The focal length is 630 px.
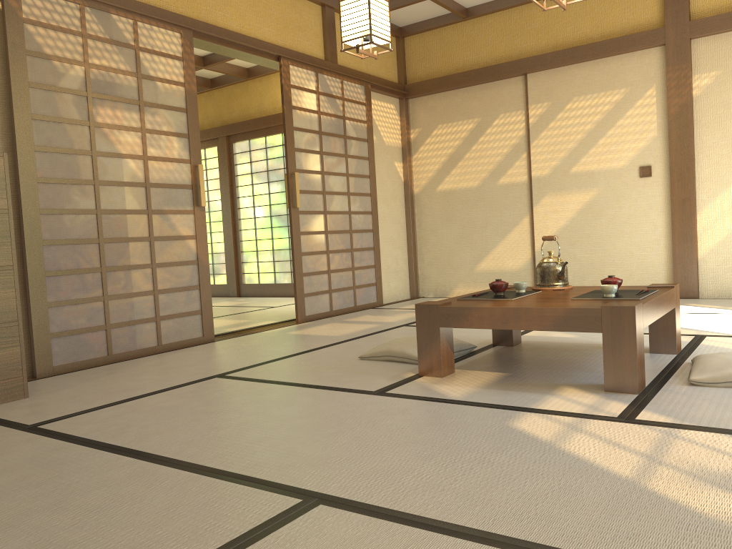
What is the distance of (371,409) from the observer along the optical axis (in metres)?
2.51

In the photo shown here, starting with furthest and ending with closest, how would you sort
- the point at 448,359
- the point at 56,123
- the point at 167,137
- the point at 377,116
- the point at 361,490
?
the point at 377,116, the point at 167,137, the point at 56,123, the point at 448,359, the point at 361,490

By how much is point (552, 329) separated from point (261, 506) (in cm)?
152

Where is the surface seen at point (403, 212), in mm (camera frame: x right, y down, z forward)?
(419, -691, 7083)

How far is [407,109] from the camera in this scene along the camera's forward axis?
7.05 m

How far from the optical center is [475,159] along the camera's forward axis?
21.9ft

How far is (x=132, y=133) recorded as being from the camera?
4.16 meters

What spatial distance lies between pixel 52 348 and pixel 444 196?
4399 millimetres

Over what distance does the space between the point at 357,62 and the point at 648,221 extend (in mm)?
3197

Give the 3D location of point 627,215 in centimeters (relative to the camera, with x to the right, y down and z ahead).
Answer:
(241, -54, 584)

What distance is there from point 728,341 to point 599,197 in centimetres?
273

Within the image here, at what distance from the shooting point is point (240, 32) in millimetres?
5100

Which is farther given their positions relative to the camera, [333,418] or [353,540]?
[333,418]

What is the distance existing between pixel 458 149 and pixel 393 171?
737mm

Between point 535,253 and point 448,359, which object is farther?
point 535,253

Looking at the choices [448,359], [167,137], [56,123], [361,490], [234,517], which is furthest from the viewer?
[167,137]

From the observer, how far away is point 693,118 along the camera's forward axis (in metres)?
5.44

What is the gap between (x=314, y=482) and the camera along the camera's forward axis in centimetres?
178

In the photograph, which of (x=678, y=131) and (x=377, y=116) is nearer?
(x=678, y=131)

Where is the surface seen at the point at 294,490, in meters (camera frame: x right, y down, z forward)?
(-0.20, 0.59, 1.73)

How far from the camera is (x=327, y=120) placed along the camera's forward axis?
584cm

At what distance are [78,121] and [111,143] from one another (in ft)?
0.80

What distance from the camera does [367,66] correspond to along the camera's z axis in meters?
6.55
